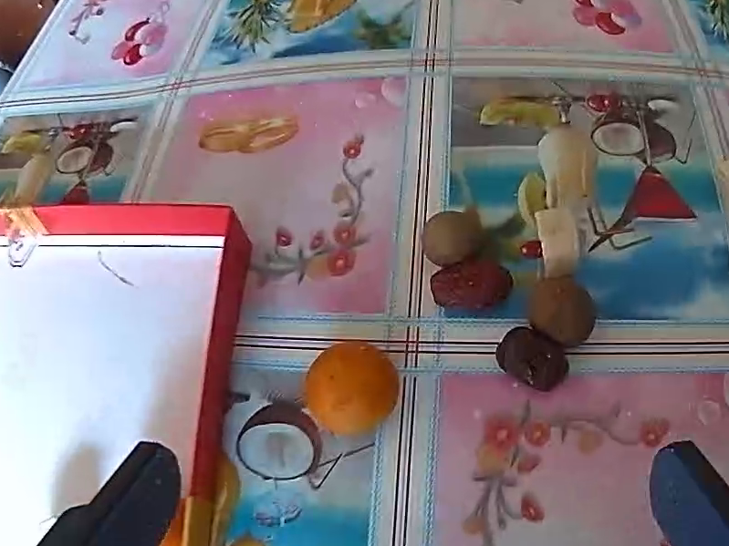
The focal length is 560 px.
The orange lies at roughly 179mm from the camera.
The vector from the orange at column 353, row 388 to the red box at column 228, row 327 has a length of 61mm.
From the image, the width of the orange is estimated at 32mm.
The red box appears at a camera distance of 207mm.
